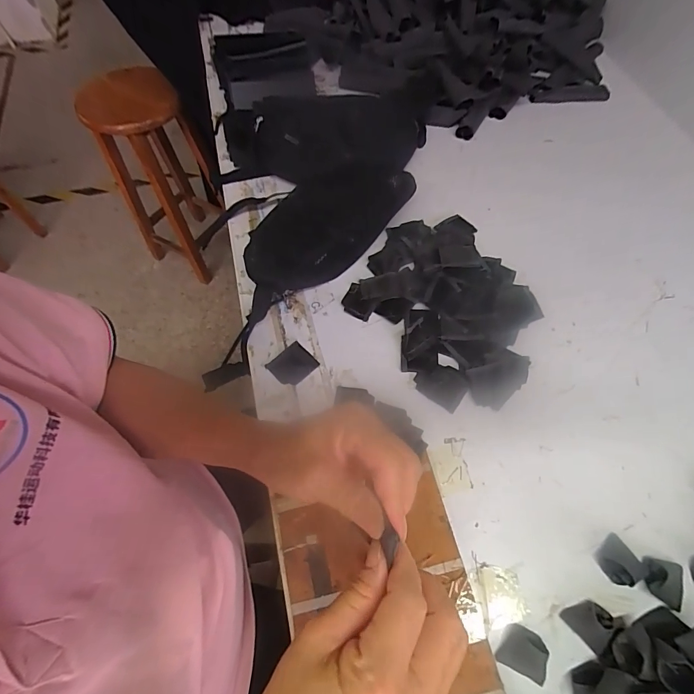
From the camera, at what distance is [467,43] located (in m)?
0.756

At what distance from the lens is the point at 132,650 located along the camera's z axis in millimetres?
237

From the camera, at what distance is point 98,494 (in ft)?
0.802

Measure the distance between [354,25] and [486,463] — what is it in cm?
95.1

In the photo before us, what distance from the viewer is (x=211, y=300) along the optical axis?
5.104 ft

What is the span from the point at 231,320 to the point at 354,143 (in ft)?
3.256

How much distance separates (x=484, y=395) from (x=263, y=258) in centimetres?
35.6

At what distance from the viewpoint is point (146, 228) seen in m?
1.588

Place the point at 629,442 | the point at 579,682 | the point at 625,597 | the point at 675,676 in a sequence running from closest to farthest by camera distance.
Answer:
the point at 675,676
the point at 579,682
the point at 625,597
the point at 629,442

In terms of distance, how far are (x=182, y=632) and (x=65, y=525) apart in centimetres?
13.2

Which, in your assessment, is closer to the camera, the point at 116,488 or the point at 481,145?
the point at 116,488

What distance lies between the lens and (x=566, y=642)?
0.347m

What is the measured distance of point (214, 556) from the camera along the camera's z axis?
0.342 metres

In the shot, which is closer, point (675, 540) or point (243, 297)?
point (675, 540)

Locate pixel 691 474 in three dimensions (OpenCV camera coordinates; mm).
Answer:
(402, 149, 423)

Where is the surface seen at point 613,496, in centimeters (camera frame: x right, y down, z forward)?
(30.5, 17.1, 41.4)

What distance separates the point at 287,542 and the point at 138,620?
0.167 metres

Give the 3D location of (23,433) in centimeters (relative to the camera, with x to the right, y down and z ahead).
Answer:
(-17.8, 4.8, 21.3)

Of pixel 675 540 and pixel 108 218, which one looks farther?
pixel 108 218

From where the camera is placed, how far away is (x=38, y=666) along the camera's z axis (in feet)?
0.604

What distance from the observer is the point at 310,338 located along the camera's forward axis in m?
0.530

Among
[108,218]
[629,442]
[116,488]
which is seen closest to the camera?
[116,488]

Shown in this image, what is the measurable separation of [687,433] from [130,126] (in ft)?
4.666
